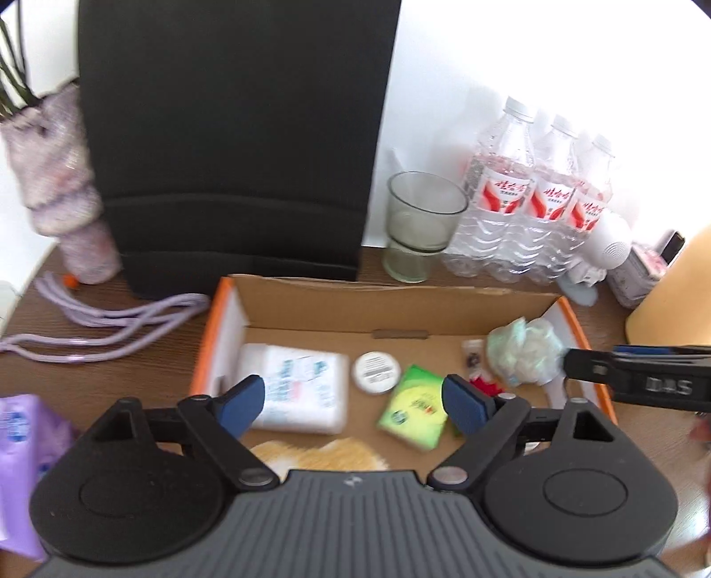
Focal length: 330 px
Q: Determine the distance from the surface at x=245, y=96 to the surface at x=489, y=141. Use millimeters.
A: 229
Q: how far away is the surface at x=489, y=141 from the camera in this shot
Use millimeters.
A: 284
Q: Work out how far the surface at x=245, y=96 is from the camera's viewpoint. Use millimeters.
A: 185
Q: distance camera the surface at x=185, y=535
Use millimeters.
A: 38
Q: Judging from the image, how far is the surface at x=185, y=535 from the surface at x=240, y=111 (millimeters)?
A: 233
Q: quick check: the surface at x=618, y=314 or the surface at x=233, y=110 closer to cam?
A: surface at x=233, y=110
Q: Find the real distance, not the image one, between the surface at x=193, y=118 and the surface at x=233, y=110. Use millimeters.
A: 33
